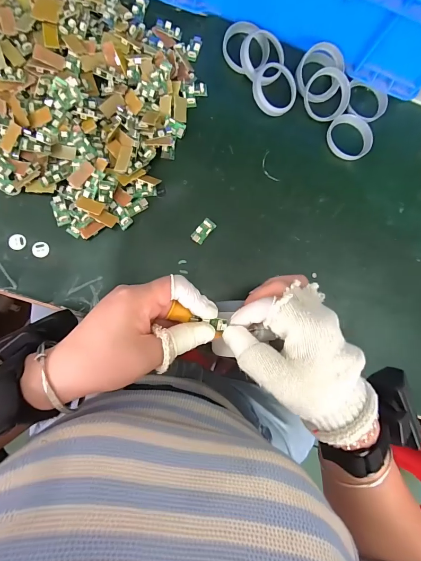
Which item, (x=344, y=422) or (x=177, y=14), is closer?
(x=344, y=422)

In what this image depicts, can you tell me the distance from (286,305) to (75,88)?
0.331 metres

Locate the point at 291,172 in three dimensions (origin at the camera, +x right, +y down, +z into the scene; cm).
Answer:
(10.3, -13.7, 39.2)

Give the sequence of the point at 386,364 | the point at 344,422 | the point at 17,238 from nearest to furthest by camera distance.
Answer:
the point at 344,422, the point at 17,238, the point at 386,364

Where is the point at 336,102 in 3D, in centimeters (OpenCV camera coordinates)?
(16.9, -23.9, 41.4)

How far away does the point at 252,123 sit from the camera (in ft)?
1.292

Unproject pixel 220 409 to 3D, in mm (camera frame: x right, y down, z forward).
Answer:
(11, 143, 341)

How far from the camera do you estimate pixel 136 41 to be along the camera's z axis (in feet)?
1.242

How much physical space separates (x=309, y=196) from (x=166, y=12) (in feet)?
0.992

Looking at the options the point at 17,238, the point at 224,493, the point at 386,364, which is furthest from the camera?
the point at 386,364

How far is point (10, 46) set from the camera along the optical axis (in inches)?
13.73

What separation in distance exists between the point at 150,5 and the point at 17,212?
0.314 meters

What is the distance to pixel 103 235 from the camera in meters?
0.341

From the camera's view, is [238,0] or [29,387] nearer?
[29,387]

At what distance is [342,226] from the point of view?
0.379 metres

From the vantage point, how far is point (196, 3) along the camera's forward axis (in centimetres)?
38.7

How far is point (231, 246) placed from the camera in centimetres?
37.0

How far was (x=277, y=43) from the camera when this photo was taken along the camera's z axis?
39.4 centimetres

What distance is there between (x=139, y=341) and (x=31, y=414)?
0.092 m

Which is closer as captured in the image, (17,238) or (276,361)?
(276,361)

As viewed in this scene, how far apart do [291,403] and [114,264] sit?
8.93 inches

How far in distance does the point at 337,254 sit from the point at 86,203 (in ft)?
0.986

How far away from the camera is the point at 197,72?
387 millimetres
